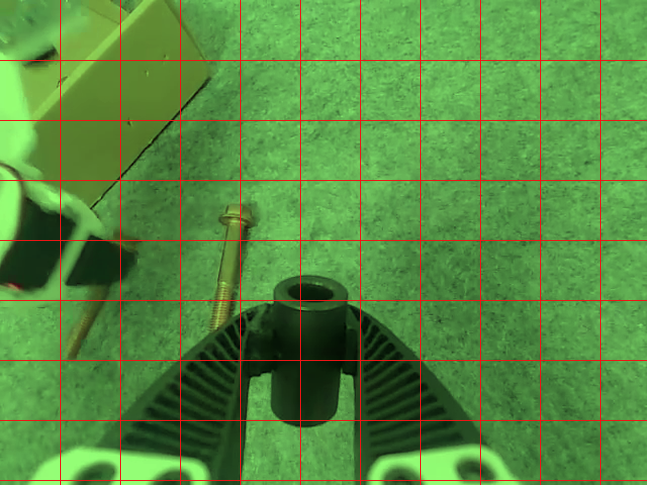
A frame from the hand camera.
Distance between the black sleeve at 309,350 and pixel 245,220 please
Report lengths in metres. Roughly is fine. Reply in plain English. roughly 0.16m
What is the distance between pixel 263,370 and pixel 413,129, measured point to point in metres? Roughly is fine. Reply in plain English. I'd say 0.19m.
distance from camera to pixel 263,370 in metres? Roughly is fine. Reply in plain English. Around 0.12m.
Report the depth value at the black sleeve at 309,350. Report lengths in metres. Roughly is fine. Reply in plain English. 0.12m or so.
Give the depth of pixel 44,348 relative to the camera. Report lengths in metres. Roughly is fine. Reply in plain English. 0.27m or so.
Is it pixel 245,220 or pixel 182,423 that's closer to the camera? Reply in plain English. Pixel 182,423, it seems.
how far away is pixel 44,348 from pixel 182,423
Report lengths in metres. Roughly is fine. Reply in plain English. About 0.24m, straight-line.
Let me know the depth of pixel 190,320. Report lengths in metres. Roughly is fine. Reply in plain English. Somewhere near 0.26m.
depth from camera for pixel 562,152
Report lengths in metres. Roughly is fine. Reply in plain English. 0.24m or so.
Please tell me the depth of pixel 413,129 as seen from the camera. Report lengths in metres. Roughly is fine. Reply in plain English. Depth: 0.27m.
